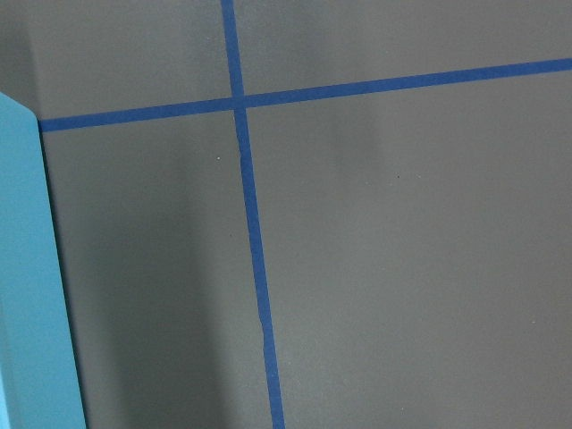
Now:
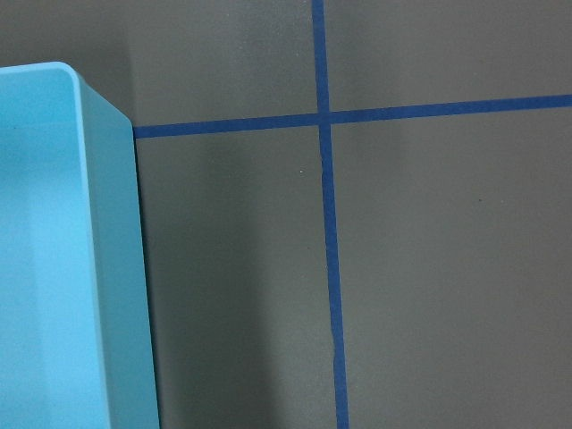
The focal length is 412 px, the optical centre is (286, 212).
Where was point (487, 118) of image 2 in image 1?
[401, 95]
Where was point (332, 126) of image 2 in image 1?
[247, 110]
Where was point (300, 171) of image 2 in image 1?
[218, 157]
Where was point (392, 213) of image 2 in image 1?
[313, 195]
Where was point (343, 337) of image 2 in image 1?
[272, 323]
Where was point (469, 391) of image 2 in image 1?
[399, 366]
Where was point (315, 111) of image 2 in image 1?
[229, 95]
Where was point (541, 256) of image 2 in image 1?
[460, 229]
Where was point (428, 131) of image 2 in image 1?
[344, 111]
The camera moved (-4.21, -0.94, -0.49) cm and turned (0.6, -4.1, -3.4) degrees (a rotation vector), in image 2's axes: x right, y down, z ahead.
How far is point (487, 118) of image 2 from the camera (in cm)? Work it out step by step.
In image 1: (401, 95)
Lens distortion: small
Corrected for the turn = (401, 95) rotated by (-0.6, 4.1, 3.4) degrees = (440, 105)
Shift in x = 440 - 487 = -47 px
Pixels from centre = 440 - 286 = 154 px
Depth = (focal length * move right - pixels from centre * move ahead) / shift = (412 * (-4.21) - 154 * (-0.49)) / (-47) = (-1734.52 - (-75.46)) / (-47) = -1659.06 / (-47) = 35.3 cm
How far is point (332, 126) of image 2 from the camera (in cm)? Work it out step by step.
In image 1: (247, 110)
Lens distortion: small
Corrected for the turn = (247, 110) rotated by (-0.6, 4.1, 3.4) degrees = (283, 114)
Shift in x = 283 - 332 = -49 px
Pixels from centre = 283 - 286 = -3 px
Depth = (focal length * move right - pixels from centre * move ahead) / shift = (412 * (-4.21) - (-3) * (-0.49)) / (-49) = (-1734.52 - 1.47) / (-49) = -1735.99 / (-49) = 35.4 cm
